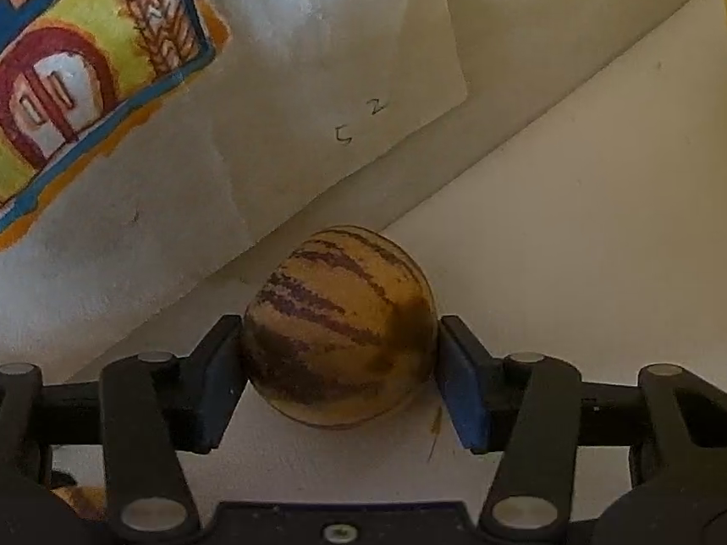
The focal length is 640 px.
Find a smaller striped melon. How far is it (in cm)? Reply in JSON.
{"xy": [340, 327], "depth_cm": 13.5}
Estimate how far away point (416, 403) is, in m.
0.16
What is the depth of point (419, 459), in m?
0.15
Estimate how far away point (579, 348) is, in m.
0.15
